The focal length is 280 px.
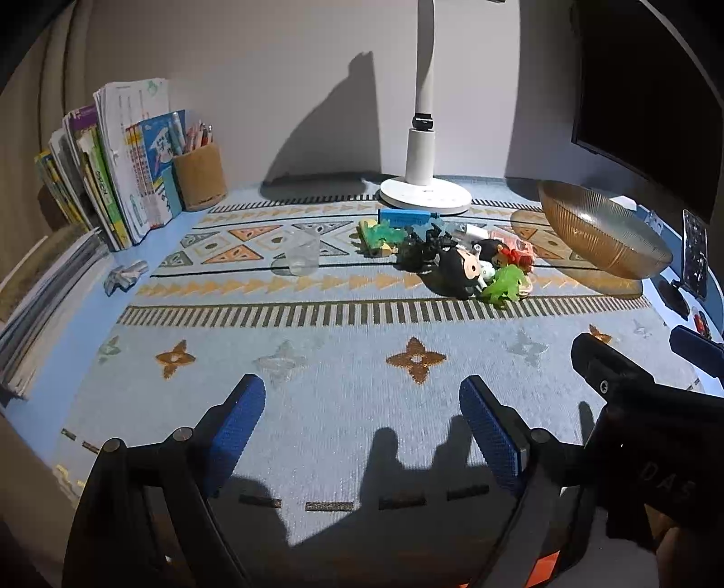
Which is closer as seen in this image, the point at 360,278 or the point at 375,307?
the point at 375,307

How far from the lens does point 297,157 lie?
18.85 inches

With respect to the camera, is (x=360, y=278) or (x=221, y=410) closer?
(x=221, y=410)

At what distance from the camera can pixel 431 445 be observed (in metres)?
0.148

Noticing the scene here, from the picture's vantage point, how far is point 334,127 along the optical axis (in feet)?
1.452

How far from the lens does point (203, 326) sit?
22.4 cm

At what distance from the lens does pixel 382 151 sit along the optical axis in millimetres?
476

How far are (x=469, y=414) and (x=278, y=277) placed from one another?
229 mm

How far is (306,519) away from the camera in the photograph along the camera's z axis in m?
0.115

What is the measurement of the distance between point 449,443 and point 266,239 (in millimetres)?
307

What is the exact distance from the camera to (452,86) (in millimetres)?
377

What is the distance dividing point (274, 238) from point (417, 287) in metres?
0.195

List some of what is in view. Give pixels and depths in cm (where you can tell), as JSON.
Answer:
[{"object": "pencil holder", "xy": [199, 179], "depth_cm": 41.9}, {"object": "doll", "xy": [459, 272], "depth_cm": 23.2}, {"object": "clear cup", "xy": [304, 257]}]

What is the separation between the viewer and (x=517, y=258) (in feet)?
0.817

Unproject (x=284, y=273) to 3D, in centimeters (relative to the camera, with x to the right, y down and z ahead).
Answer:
(-7.7, -2.9, 28.1)

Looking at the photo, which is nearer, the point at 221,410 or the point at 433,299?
the point at 221,410

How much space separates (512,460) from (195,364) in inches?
8.61

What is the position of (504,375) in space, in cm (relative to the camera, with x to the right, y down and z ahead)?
(10.9, 5.5, 18.3)
